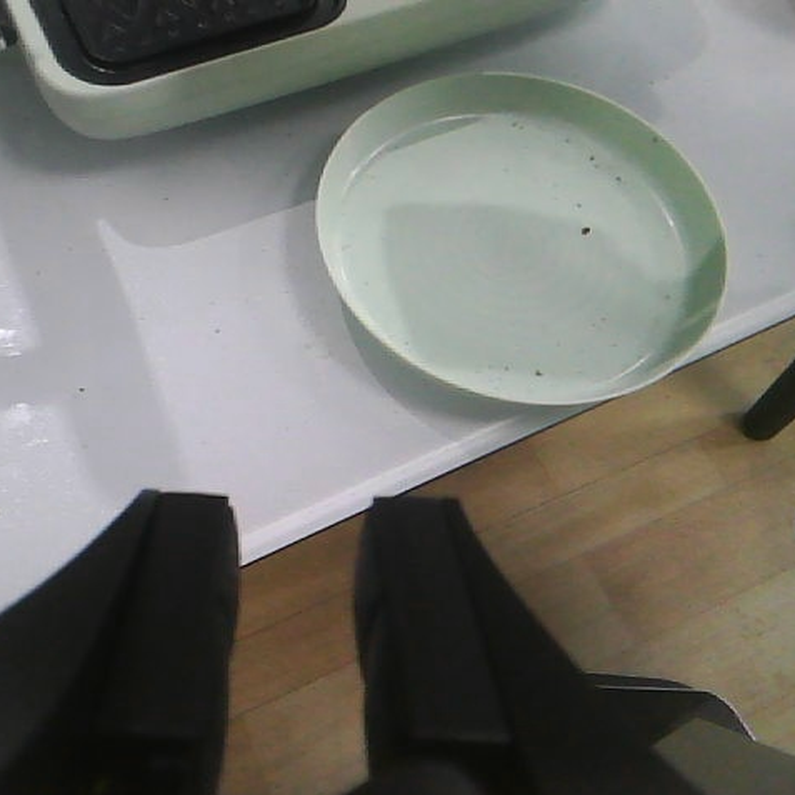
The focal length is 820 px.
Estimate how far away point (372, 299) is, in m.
0.36
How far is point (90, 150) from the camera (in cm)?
40.2
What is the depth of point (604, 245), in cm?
38.0
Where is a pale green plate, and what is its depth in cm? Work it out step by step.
Position in the image: (522, 237)
Edges: (319, 198), (724, 279)
Span in pixels = sqrt((724 - 319)**2 + (279 - 198)**2) = 413 px
True span ~ 18.1 cm
Depth = focal length * true span / span in pixels = 820 * 18.1 / 413 = 35.9 cm
